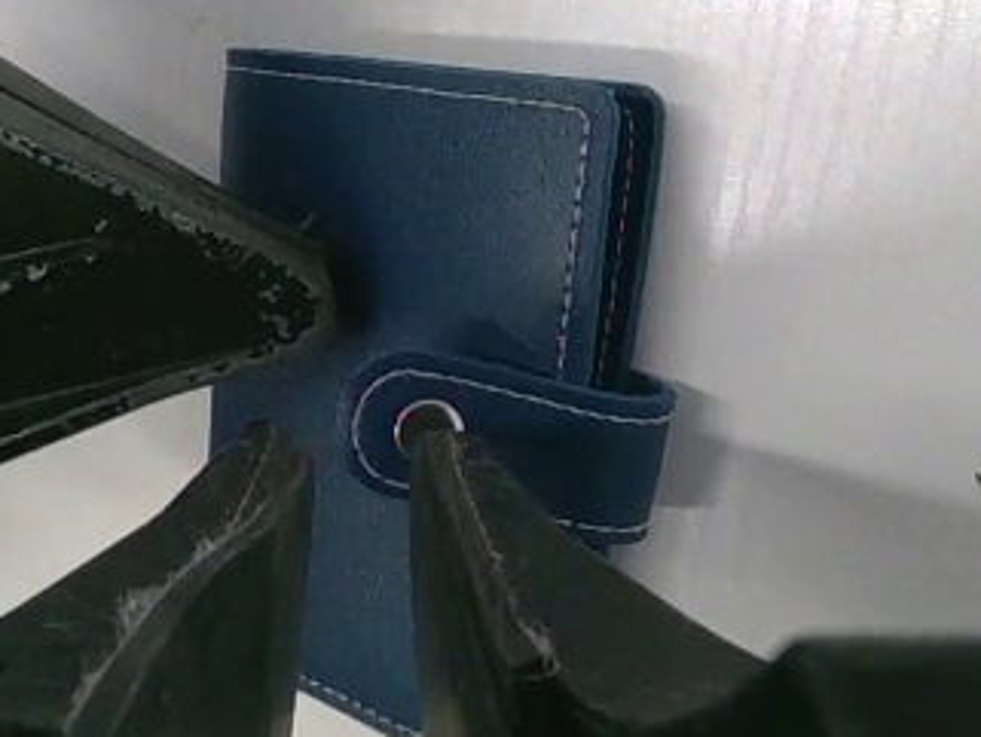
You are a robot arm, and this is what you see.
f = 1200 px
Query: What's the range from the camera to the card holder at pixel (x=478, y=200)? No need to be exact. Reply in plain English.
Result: About 17 cm from the camera.
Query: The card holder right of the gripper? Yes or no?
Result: yes
